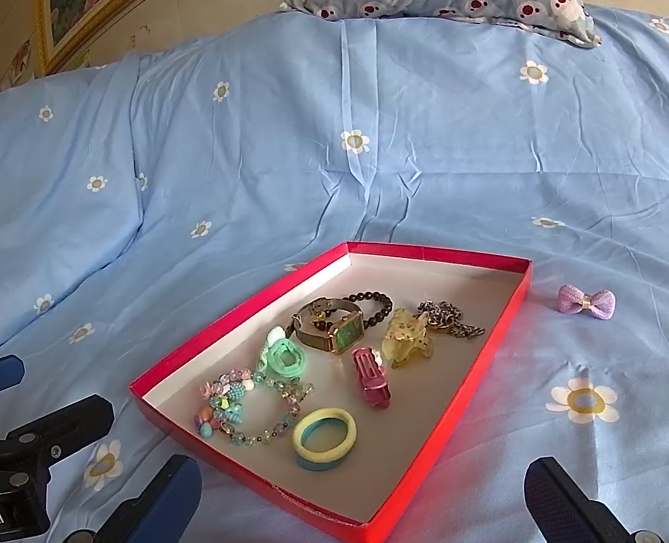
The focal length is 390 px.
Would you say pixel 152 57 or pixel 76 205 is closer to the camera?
pixel 76 205

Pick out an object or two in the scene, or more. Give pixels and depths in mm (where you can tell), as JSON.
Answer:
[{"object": "pink clip", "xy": [370, 380], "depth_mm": 228}, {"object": "metal chain", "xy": [450, 316]}, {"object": "purple bow", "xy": [586, 298], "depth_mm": 255}, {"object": "shallow red tray", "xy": [452, 405], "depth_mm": 178}, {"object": "watch", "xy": [336, 328], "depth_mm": 281}]

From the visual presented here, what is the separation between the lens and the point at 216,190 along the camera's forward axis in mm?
734

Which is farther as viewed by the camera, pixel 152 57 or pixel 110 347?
pixel 152 57

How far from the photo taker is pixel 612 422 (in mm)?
164

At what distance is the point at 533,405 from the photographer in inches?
7.60

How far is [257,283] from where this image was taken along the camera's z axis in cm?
42.0

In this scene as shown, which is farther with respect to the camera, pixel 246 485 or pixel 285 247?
pixel 285 247

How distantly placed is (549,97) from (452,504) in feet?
1.985

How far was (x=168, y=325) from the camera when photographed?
0.373 metres

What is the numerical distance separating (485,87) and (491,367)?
0.506 meters

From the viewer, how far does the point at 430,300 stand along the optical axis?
0.318m

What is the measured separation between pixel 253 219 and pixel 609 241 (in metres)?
0.544

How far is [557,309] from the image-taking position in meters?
0.279

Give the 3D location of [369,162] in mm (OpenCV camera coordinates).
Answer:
(53, -175, 601)

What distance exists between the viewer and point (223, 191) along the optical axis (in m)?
0.723

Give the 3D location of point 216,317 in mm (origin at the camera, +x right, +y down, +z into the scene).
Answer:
(-115, 42, 362)

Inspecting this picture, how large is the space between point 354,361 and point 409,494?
12.0 centimetres
